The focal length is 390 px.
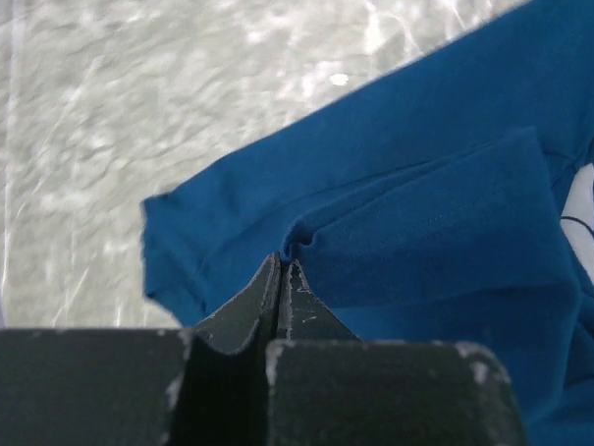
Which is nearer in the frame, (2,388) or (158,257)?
(2,388)

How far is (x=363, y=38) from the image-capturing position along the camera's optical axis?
0.678 ft

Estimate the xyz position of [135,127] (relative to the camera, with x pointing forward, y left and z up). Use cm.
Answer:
(26.5, 11.2, 6.6)

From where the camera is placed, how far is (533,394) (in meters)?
0.175

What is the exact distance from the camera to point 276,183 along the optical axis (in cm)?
21.8

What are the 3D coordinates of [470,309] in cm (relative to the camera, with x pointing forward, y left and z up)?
(18.0, -8.2, -4.1)

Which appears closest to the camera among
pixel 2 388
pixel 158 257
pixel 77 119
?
pixel 2 388

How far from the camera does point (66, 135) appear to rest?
0.287 meters

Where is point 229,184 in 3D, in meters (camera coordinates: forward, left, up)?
(0.227, 0.040, 0.023)

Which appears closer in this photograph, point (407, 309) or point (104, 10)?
point (407, 309)

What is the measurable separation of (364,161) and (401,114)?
30 mm

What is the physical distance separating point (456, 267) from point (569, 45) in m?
0.110

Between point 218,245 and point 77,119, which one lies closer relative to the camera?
point 218,245

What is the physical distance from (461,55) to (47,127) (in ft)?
0.961

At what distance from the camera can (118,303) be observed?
0.288 meters

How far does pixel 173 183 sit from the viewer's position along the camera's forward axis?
259 mm

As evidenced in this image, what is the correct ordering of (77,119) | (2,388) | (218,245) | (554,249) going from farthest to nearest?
(77,119)
(218,245)
(554,249)
(2,388)

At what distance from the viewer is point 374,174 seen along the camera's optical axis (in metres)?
0.203

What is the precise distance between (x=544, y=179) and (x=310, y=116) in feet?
0.390

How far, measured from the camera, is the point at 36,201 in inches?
12.04

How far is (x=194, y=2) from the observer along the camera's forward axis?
239 millimetres

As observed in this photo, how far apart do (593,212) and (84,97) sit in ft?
1.056

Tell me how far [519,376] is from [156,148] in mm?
248
